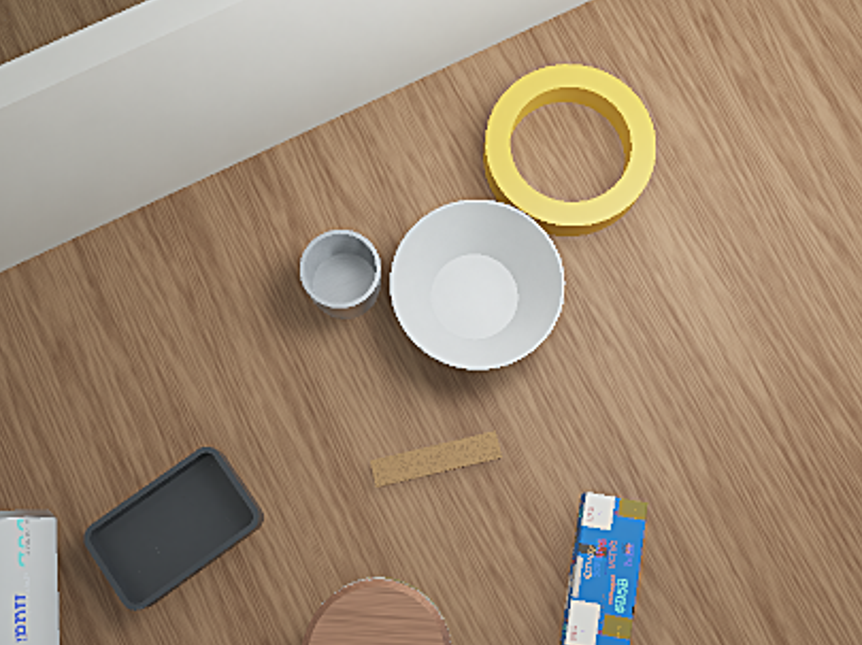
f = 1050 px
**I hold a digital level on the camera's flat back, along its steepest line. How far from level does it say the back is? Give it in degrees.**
11

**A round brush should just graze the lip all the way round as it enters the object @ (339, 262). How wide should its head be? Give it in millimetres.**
43

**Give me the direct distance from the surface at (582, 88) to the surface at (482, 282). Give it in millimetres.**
138

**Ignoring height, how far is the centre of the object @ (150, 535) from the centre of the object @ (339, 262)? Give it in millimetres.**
179

